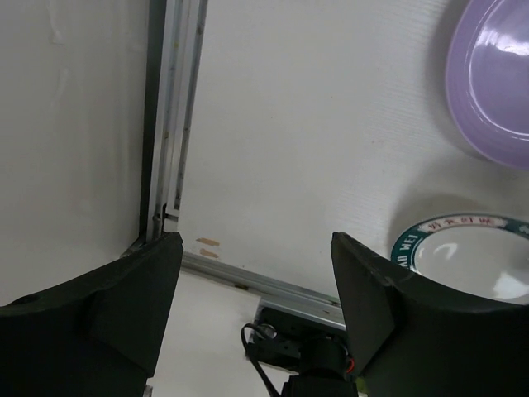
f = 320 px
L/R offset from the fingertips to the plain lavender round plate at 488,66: 20.5 cm to the right
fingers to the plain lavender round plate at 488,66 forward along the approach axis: 19.4 cm
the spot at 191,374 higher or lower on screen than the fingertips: lower
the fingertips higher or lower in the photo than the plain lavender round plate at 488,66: lower
